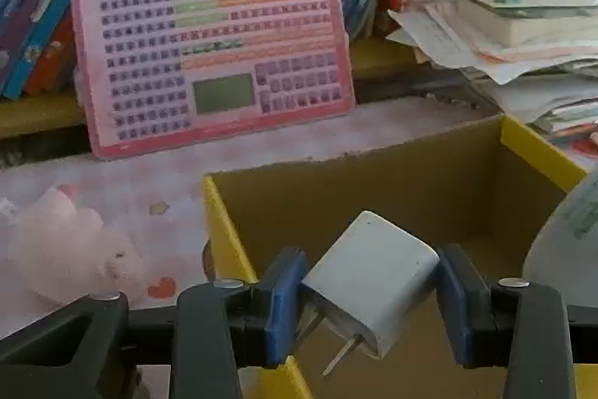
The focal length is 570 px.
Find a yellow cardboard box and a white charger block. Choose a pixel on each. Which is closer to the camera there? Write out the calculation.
Yellow cardboard box: at (480, 185), depth ≈ 45.8 cm
White charger block: at (375, 274), depth ≈ 13.4 cm
Depths: 13.4 < 45.8
Answer: white charger block
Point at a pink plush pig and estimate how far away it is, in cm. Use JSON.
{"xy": [63, 250], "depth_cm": 36.0}
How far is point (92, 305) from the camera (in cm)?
8.7
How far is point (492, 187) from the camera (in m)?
0.467
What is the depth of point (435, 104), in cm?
74.0
